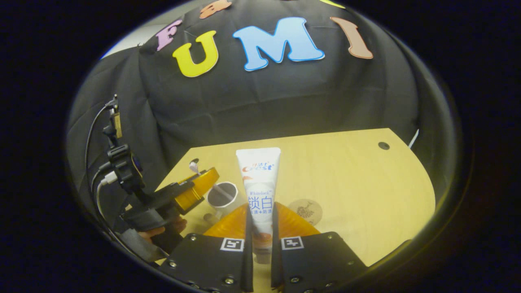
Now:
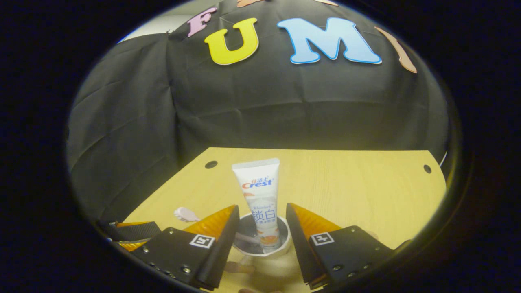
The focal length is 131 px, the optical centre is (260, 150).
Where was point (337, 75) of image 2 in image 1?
[284, 76]
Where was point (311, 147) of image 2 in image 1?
[271, 136]
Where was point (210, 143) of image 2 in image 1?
[190, 145]
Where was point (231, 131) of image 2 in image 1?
[206, 132]
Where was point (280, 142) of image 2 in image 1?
[246, 136]
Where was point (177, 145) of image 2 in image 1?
[163, 151]
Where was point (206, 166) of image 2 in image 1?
[190, 163]
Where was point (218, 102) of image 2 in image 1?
[191, 109]
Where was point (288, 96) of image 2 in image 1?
[246, 98]
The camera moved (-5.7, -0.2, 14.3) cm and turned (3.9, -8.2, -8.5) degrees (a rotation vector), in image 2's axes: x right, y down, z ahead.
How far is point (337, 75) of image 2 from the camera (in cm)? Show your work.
Match in image 1: (284, 76)
Lens distortion: too large to triangulate
Depth ≈ 33.6 cm
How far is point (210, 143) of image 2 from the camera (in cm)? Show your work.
Match in image 1: (190, 145)
Lens distortion: too large to triangulate
Depth ≈ 77.6 cm
